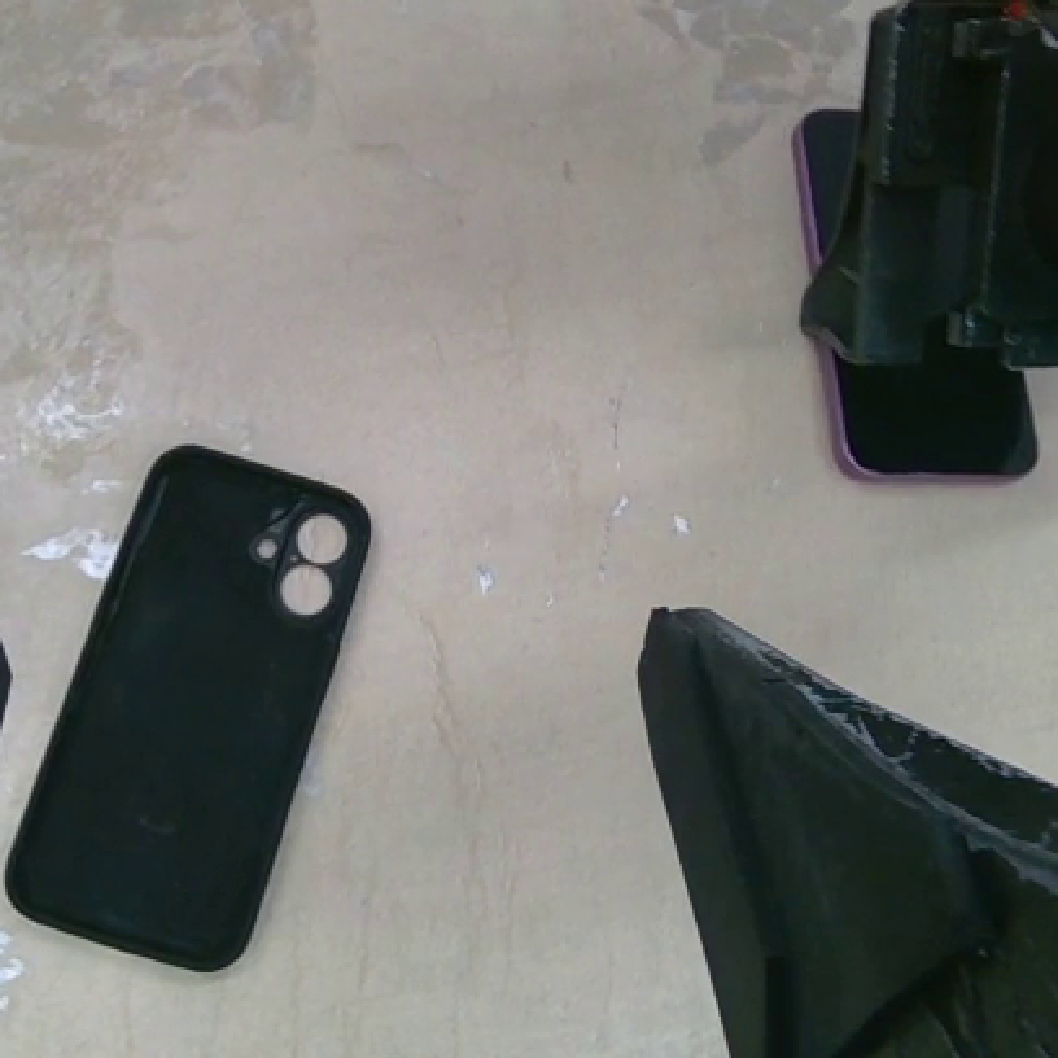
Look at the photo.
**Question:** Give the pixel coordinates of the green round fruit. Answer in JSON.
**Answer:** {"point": null}

**Question:** Point to a black phone case, then give the depth in m. Answer in JSON.
**Answer:** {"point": [195, 709], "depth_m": 0.348}

